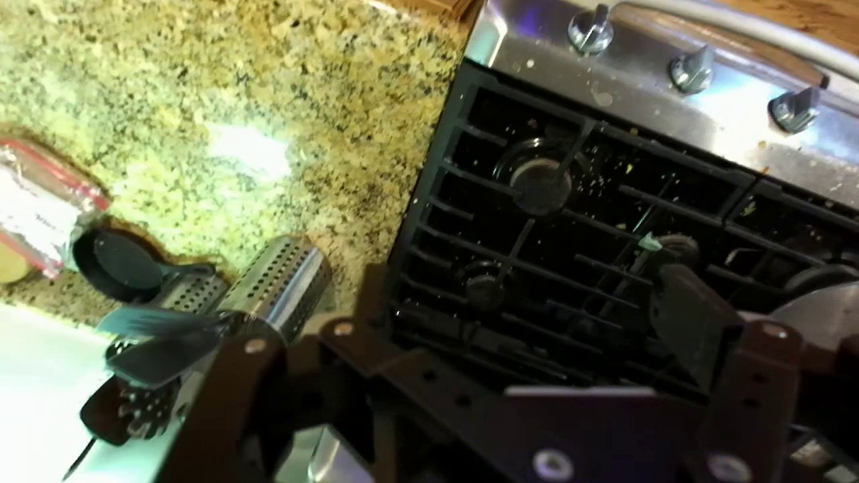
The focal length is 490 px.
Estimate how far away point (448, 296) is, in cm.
79.2
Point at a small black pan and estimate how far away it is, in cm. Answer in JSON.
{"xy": [121, 265], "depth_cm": 87.0}
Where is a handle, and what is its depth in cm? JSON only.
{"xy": [813, 54], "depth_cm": 56.0}
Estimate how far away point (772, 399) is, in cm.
8.7
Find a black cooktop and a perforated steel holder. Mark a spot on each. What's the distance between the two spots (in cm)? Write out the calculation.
Black cooktop: pixel (565, 200), depth ≈ 67.4 cm
Perforated steel holder: pixel (276, 292), depth ≈ 67.8 cm
Gap across the image ≈ 41.7 cm
Depth gap = 67.8 - 67.4 = 0.4 cm
Distance = sqrt(gap across the image^2 + depth gap^2) = sqrt(41.7^2 + 0.4^2) = 41.7 cm
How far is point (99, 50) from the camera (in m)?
0.664
